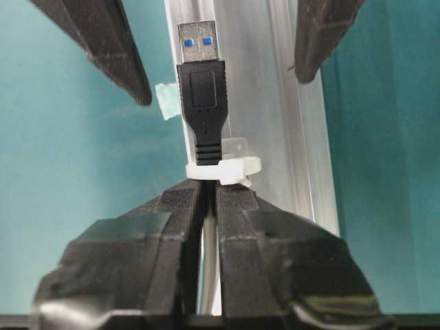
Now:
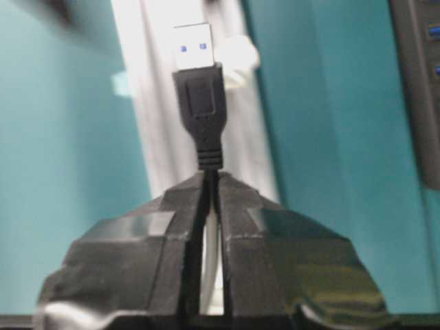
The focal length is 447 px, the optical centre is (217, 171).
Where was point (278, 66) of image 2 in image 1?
out of view
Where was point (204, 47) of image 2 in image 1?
moved
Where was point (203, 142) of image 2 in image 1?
moved
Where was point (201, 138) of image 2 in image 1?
moved
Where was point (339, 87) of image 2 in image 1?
out of view
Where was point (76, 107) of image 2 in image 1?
out of view
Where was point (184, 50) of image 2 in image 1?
moved
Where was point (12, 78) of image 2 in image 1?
out of view
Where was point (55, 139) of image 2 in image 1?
out of view
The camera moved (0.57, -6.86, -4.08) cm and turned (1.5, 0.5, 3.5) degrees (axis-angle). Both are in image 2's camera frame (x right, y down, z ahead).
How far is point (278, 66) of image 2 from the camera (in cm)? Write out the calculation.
In image 1: out of view, so can't triangulate
Depth ≈ 24.5 cm
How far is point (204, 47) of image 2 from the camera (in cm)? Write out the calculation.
In image 1: it moved, so can't triangulate
Depth ≈ 14.6 cm
